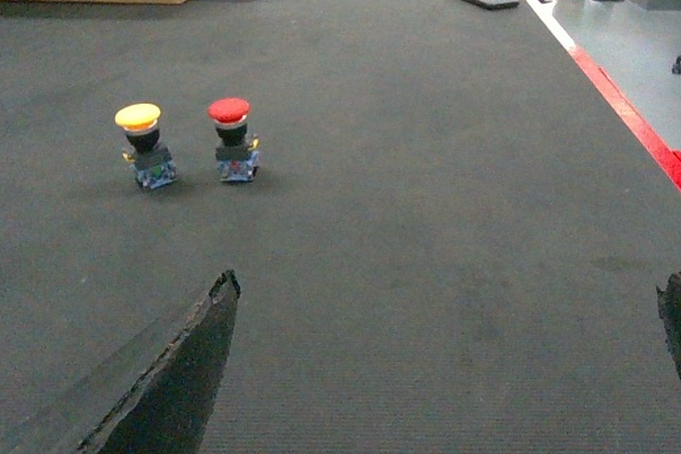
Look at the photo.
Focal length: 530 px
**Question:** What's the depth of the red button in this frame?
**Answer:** Approx. 19.4 inches.

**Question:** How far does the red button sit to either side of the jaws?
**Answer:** 6.8 inches to the left.

